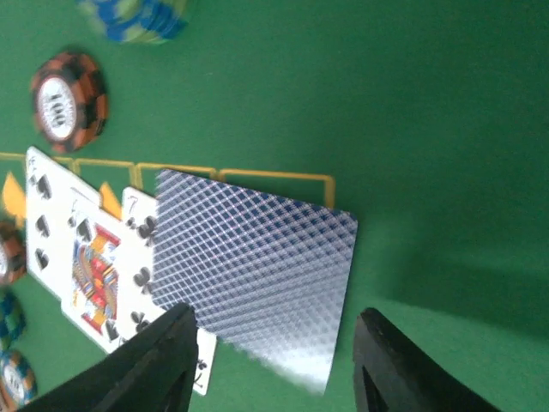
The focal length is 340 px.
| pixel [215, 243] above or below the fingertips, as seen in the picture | above |
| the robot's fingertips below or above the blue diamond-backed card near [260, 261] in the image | below |
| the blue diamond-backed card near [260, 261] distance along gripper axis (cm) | 3.0 |
